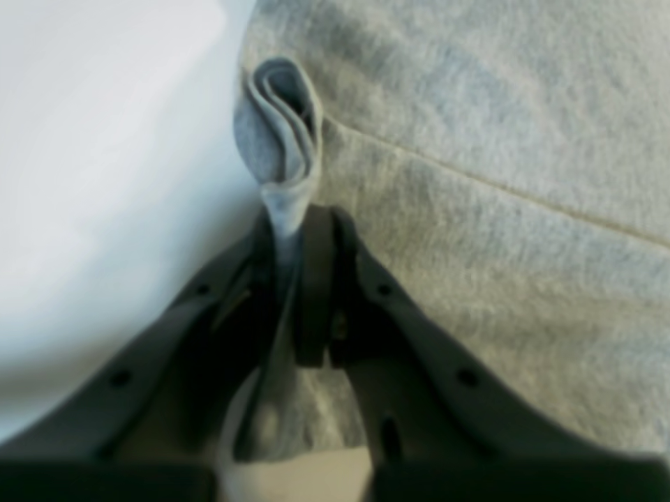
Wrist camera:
Taking depth into account, the point at x=125, y=103 and the point at x=590, y=396 are 0.205 metres apart.
In this photo, of the point at x=542, y=188 and the point at x=405, y=271, the one closer to the camera is the point at x=405, y=271.
Looking through the camera, the point at x=656, y=300 is about 0.174 metres away.
